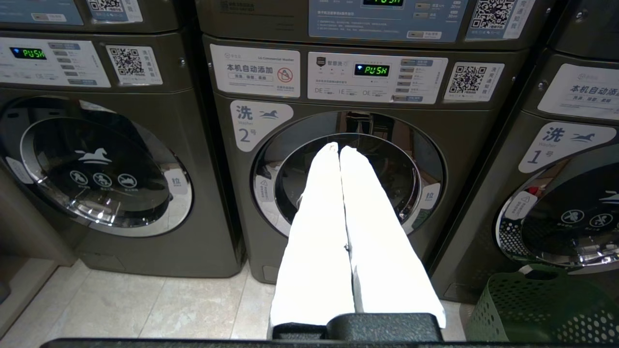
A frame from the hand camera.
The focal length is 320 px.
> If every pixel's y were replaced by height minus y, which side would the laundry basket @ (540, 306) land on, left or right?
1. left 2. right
2
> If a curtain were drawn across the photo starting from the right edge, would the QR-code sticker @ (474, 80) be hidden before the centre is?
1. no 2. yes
2
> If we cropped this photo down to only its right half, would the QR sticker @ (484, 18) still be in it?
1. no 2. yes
2
